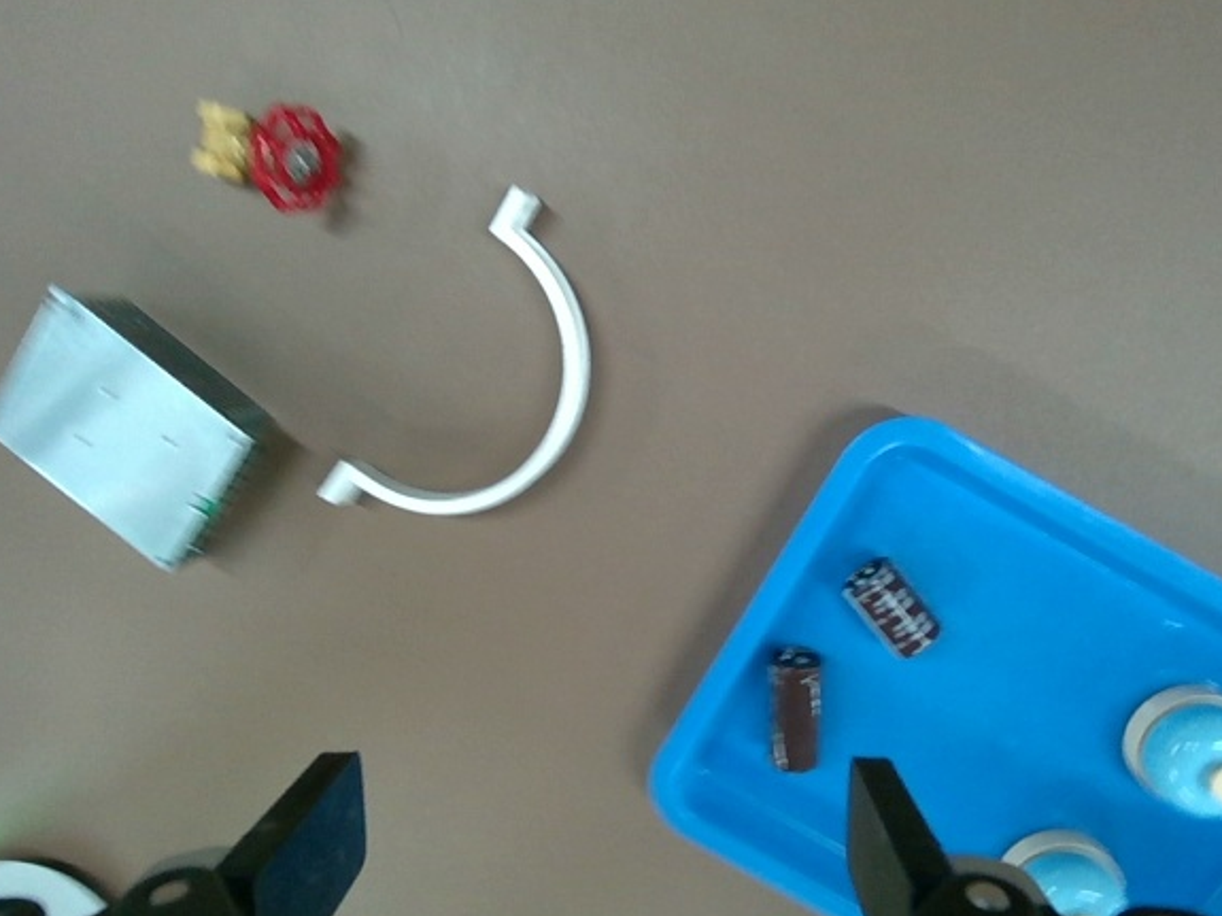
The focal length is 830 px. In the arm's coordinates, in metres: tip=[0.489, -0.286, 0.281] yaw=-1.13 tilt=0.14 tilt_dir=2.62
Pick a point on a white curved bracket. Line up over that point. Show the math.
White curved bracket: pixel (355, 479)
Going straight down, the gripper lands at: (701, 513)
Gap right in the picture ~ -0.184 m
Gap up in the picture ~ 0.023 m
Picture right, in the arm's axes = (cos(yaw), sin(yaw)) = (cos(-1.13), sin(-1.13)) = (0.427, -0.904)
Picture up, in the arm's axes = (-sin(yaw), cos(yaw)) = (0.904, 0.427)
Move = gap right * picture right + gap up * picture up = -0.184 * (0.427, -0.904) + 0.023 * (0.904, 0.427) = (-0.058, 0.176) m
Goal = tip + move = (0.489, -0.286) + (-0.058, 0.176) = (0.431, -0.110) m
Length of the move = sqrt((-0.058)**2 + 0.176**2) = 0.185 m
Already lined up (within 0.02 m)? 0.185 >= 0.02, so no
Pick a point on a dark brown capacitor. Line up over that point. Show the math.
Dark brown capacitor: pixel (793, 672)
Going straight down, the gripper lands at: (701, 513)
Gap right in the picture ~ 0.049 m
Gap up in the picture ~ -0.079 m
Picture right, in the arm's axes = (cos(yaw), sin(yaw)) = (cos(-1.13), sin(-1.13)) = (0.427, -0.904)
Picture up, in the arm's axes = (-sin(yaw), cos(yaw)) = (0.904, 0.427)
Move = gap right * picture right + gap up * picture up = 0.049 * (0.427, -0.904) + (-0.079) * (0.904, 0.427) = (-0.050, -0.078) m
Goal = tip + move = (0.489, -0.286) + (-0.050, -0.078) = (0.439, -0.364) m
Length of the move = sqrt((-0.050)**2 + (-0.078)**2) = 0.093 m
Already lined up (within 0.02 m)? 0.093 >= 0.02, so no
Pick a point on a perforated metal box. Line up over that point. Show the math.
Perforated metal box: pixel (105, 404)
Going straight down, the gripper lands at: (701, 513)
Gap right in the picture ~ -0.319 m
Gap up in the picture ~ 0.065 m
Picture right, in the arm's axes = (cos(yaw), sin(yaw)) = (cos(-1.13), sin(-1.13)) = (0.427, -0.904)
Picture up, in the arm's axes = (-sin(yaw), cos(yaw)) = (0.904, 0.427)
Move = gap right * picture right + gap up * picture up = -0.319 * (0.427, -0.904) + 0.065 * (0.904, 0.427) = (-0.077, 0.316) m
Goal = tip + move = (0.489, -0.286) + (-0.077, 0.316) = (0.412, 0.030) m
Length of the move = sqrt((-0.077)**2 + 0.316**2) = 0.325 m
Already lined up (within 0.02 m)? 0.325 >= 0.02, so no
